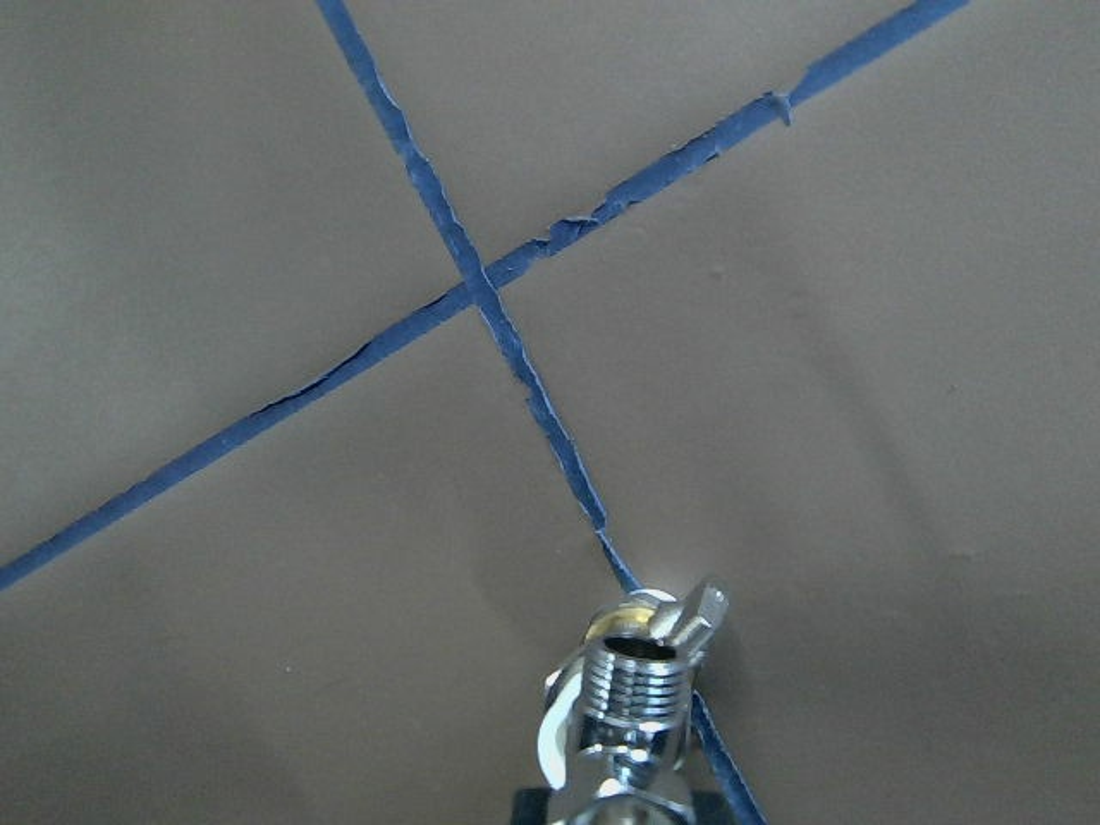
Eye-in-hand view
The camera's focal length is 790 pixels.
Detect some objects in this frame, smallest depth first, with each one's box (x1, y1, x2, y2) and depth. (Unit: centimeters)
- blue tape: [486, 0, 968, 287]; 26.5 cm
- blue tape: [691, 691, 767, 825]; 29.4 cm
- blue tape: [596, 529, 643, 593]; 30.1 cm
- blue tape: [318, 0, 607, 531]; 31.0 cm

